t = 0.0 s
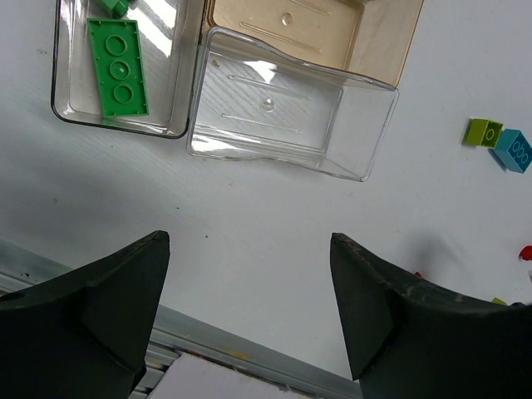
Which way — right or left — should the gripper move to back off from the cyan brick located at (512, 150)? Left.
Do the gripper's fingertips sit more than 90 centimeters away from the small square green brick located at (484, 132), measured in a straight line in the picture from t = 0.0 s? Nope.
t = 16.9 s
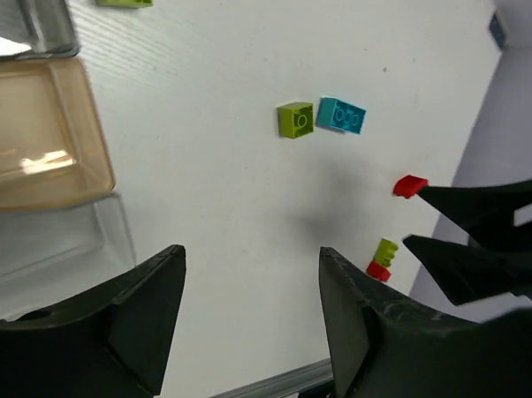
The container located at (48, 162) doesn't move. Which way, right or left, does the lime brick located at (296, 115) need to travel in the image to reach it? Left.
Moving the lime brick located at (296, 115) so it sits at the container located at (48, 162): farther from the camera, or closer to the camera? Closer.
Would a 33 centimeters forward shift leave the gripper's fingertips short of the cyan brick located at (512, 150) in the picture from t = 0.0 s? Nope.
